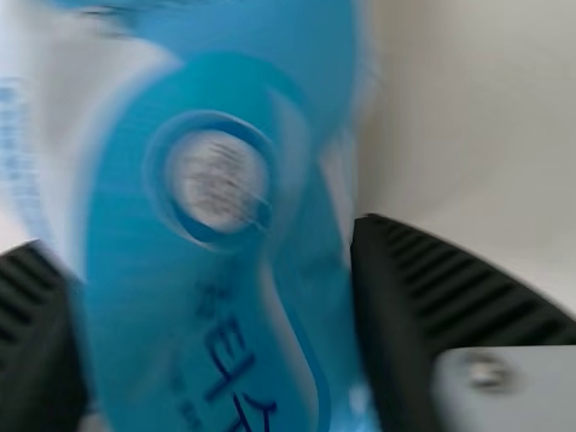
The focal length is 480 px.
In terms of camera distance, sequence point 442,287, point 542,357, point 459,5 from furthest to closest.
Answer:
point 459,5 → point 442,287 → point 542,357

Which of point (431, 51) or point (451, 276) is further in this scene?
point (431, 51)

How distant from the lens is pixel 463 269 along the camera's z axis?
0.092 m

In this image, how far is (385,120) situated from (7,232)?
112 millimetres

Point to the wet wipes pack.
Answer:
(213, 308)

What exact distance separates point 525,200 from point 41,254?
13.2cm

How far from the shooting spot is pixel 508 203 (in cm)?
14.4

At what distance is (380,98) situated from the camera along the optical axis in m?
0.132

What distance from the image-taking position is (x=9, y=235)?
0.132m

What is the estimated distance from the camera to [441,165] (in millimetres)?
139

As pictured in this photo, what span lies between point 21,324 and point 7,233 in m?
0.067

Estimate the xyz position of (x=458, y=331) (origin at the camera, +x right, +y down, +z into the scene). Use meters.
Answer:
(0.027, 0.018, 0.076)

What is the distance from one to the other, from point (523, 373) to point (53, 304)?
2.92 inches

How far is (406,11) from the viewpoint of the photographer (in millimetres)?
126

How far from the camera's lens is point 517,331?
0.076 m

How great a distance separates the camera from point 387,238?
104 mm

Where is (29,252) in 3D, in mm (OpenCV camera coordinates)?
(-52, 7, 94)
